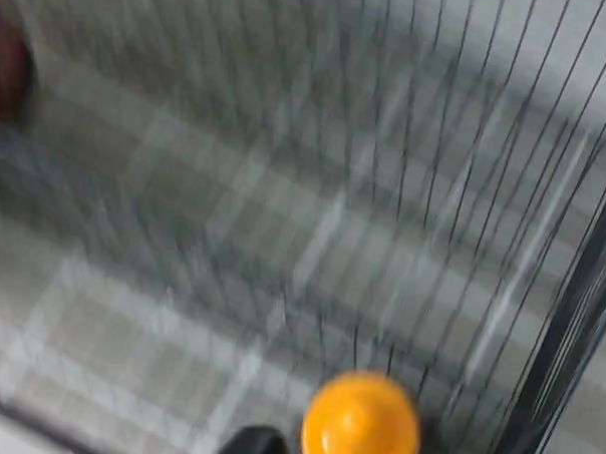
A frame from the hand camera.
- From this vantage point, how far off is pixel (68, 254)? Round it.
- 20in.
- Quick check: how far is pixel (600, 120) from pixel (386, 428)? Round it.
- 10in.
- Camera-to-pixel (493, 306) range? Round it.
- 19in.
- in the picture how much farther away pixel (325, 319) is than pixel (386, 428)
Round it.
- 9in.
- is pixel (60, 38) closer than 30in to the camera
- Yes.
